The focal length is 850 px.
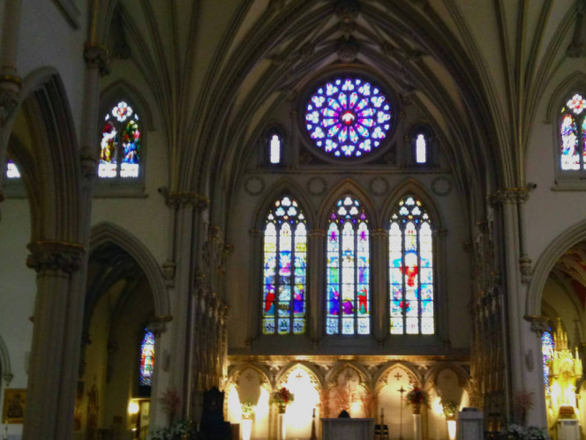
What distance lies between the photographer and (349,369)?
3680cm

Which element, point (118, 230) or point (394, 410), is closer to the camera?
point (118, 230)

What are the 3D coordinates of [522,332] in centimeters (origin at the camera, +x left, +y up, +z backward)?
(-723, -356, -2640)

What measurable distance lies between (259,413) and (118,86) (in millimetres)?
15751

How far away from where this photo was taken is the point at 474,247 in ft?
116

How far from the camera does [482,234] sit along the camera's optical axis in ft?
106

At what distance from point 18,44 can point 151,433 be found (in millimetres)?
14887

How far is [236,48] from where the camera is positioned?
28595mm

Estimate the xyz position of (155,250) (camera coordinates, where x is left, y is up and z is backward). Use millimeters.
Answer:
(4446, -1000, -27937)

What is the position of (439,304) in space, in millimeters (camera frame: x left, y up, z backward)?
(-6475, -3735, -37159)

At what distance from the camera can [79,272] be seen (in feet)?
56.9

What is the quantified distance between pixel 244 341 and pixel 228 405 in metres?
2.79

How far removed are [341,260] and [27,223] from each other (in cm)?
1453

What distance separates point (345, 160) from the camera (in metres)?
39.1

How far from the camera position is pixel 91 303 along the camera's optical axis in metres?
34.4

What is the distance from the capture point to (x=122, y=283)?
37.5m

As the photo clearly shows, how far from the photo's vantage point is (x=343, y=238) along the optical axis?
127 feet

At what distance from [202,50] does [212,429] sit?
12.5 metres

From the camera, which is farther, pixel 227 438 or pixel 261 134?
pixel 261 134

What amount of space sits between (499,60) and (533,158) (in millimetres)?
3440

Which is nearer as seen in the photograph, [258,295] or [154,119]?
[154,119]
